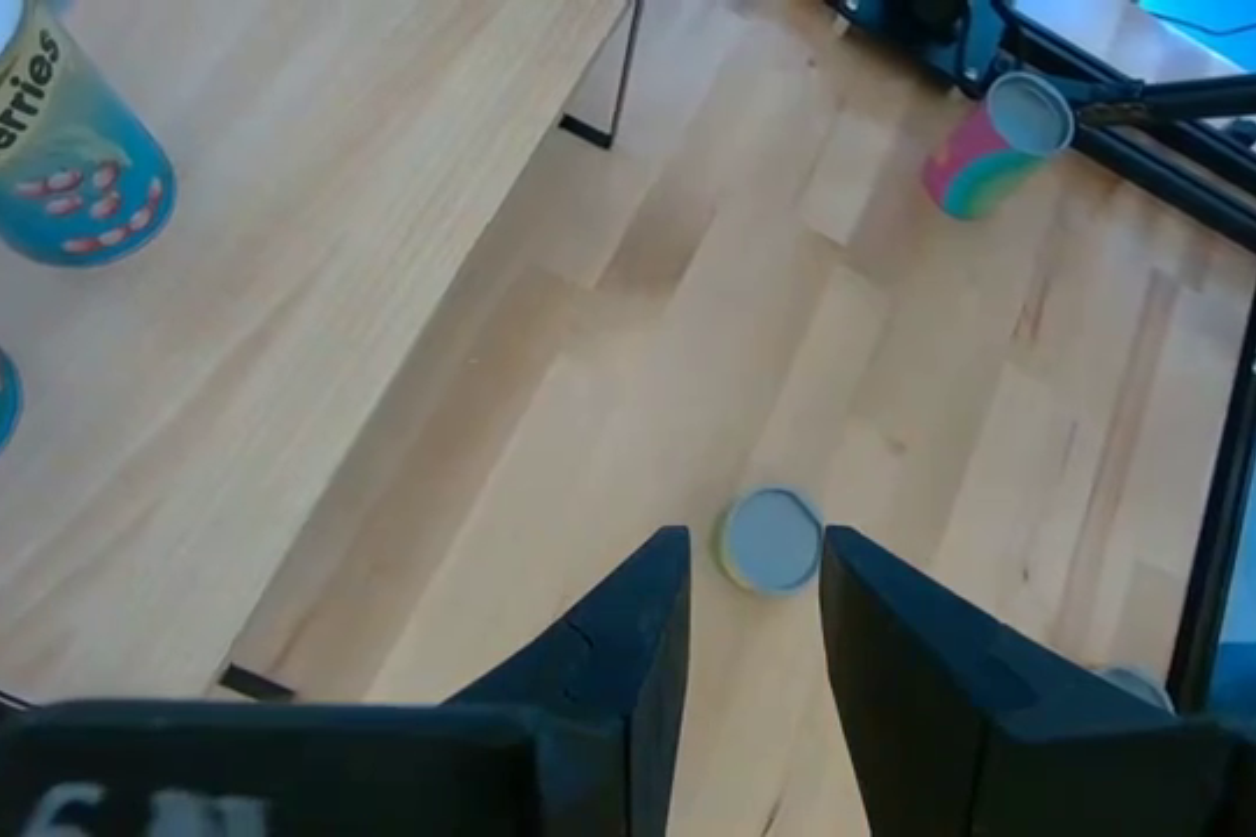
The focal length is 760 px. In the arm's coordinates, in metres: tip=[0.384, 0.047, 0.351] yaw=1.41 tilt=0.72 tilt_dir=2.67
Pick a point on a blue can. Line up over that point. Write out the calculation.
Blue can: at (52, 163)
Where the gripper would land: (542, 655)
Error right in the image ≈ -0.187 m
Error up in the image ≈ 0.146 m
Image right, in the arm's axes = (cos(yaw), sin(yaw)) = (cos(1.41), sin(1.41)) = (0.160, 0.987)
Image up, in the arm's axes = (-sin(yaw), cos(yaw)) = (-0.987, 0.160)
Move = error right · image right + error up · image up = -0.187 · (0.160, 0.987) + 0.146 · (-0.987, 0.160) = (-0.174, -0.161) m
Goal = tip + move = (0.384, 0.047) + (-0.174, -0.161) = (0.210, -0.114) m
Length of the move = √((-0.174)² + (-0.161)²) = 0.237 m
Lined up before the move (within 0.02 m)? 0.237 ≥ 0.02, so no
